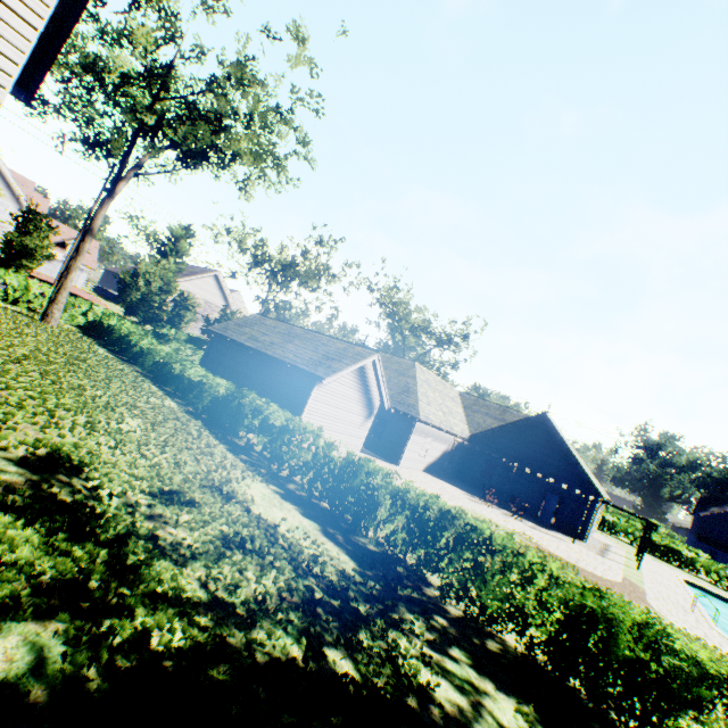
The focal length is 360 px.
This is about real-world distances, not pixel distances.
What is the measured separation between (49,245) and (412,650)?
106 feet

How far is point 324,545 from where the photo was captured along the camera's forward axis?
7949 millimetres

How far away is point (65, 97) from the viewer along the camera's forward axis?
17.8 meters

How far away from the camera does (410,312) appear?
1950 inches

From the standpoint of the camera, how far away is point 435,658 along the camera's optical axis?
5.75m

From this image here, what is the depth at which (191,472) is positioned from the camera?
7730 mm

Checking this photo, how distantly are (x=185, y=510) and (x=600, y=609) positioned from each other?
24.3 ft

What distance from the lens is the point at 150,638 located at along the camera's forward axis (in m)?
3.20

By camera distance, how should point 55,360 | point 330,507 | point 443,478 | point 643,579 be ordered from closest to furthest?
point 330,507 < point 55,360 < point 643,579 < point 443,478

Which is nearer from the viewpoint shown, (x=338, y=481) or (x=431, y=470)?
(x=338, y=481)

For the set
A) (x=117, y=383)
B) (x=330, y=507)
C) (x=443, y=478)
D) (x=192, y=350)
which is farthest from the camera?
(x=192, y=350)

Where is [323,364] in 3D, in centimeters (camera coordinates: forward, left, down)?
(1727, 192, 3)

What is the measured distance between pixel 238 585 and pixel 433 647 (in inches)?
142

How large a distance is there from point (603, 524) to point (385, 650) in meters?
45.0

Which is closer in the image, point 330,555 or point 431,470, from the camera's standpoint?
point 330,555

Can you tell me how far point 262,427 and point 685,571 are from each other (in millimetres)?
43914

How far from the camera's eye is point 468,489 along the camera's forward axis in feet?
89.5

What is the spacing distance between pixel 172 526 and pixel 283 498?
4414 mm

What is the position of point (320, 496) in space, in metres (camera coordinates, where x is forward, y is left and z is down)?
(10.56, 1.27, 3.85)

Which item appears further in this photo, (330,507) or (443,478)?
(443,478)

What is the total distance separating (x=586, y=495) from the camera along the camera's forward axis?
26.0 m

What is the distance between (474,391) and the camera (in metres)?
73.2

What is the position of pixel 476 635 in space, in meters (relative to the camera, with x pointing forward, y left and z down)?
(7.14, -2.20, 5.32)
